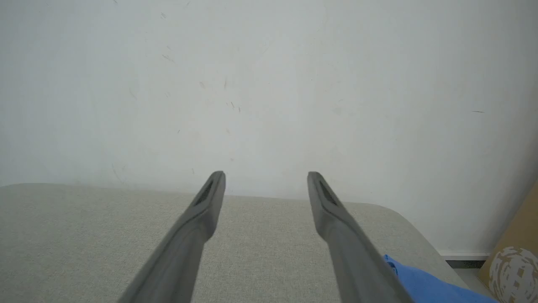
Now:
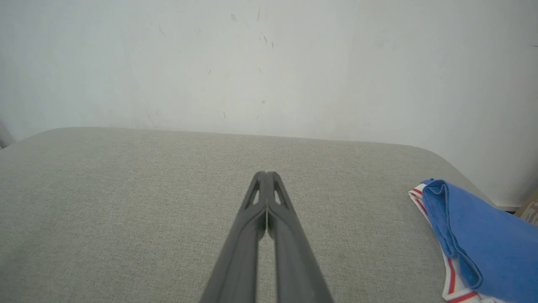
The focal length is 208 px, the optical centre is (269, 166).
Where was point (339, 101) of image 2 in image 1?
[305, 159]
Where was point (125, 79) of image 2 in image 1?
[92, 135]
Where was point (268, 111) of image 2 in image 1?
[237, 168]
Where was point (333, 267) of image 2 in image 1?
out of view
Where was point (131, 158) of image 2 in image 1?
[79, 231]
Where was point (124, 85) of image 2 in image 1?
[91, 140]
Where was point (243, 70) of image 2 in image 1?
[212, 131]
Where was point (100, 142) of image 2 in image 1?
[52, 206]
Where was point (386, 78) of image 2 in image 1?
[346, 140]
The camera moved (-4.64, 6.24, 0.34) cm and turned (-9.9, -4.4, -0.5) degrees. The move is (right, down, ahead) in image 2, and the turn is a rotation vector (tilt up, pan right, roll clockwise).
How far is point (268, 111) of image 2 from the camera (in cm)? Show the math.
Same point in image 1: (237, 168)
Lens distortion: small
Without the rotation = (237, 168) rotated by (9.9, 4.4, 0.5) degrees = (253, 132)
Disparity in y = 132 − 111 = 21 px
Pixels from centre = 132 − 166 = -34 px
Depth = (focal length × move down − pixels from centre × move ahead) / disparity = (208 × 6.24 − (-34) × 0.34) / 21 = (1297.92 − (-11.56)) / 21 = 1309.48 / 21 = 62.4 cm
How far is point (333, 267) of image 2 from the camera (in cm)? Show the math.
Same point in image 1: out of view, so can't triangulate
Depth by eye ≈ 22.0 cm
